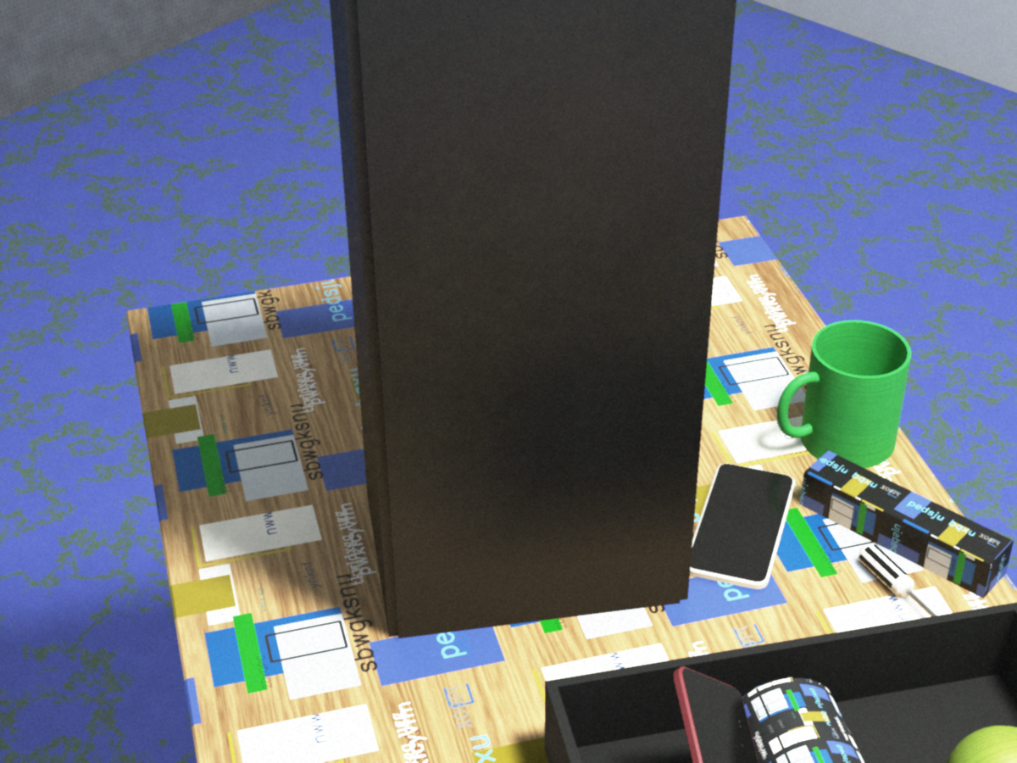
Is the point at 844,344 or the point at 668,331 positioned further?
the point at 844,344

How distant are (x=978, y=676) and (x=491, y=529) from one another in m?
0.41

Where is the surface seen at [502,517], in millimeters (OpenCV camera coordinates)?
(-4, 107, 1327)

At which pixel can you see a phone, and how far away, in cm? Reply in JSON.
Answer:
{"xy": [741, 526], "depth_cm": 148.3}

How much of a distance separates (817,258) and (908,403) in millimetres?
496

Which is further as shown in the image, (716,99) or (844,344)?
(844,344)

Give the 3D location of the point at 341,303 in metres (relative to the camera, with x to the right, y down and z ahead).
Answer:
(-0.177, -0.083, 1.776)

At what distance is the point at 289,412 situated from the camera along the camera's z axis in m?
1.63

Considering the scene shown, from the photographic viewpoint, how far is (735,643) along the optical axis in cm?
138.2

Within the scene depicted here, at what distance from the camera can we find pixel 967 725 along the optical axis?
1.31 metres

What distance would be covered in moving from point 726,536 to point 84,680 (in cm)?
141.7

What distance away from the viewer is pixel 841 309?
10.953ft

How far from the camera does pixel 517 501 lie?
131.9cm

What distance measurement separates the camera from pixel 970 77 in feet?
13.52

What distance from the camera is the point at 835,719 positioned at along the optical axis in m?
1.21

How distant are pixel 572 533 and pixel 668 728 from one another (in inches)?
6.70

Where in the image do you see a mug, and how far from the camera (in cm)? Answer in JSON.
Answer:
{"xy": [849, 400], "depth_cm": 151.0}

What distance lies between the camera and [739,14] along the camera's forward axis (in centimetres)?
441.1

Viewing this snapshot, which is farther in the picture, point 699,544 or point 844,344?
point 844,344
